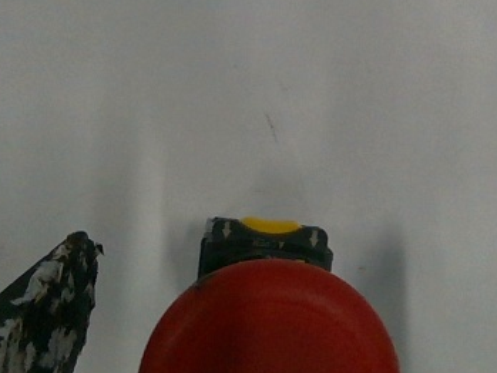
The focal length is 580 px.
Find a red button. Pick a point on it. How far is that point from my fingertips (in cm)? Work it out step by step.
Where the fingertips would meet: at (337, 249), depth ≈ 10.0 cm
Red button: at (268, 356), depth ≈ 8.4 cm
Ahead = object depth − fingertip depth = 8.4 − 10.0 = -1.6 cm
Right of the fingertips ≈ -1.1 cm
Down from the fingertips ≈ 1.2 cm
Distance = √(ahead² + right² + down²) = √((-1.6)² + (-1.1)² + 1.2²) = 2.3 cm
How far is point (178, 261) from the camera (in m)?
0.15
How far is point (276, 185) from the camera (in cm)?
15.2
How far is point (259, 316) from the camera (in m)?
0.08
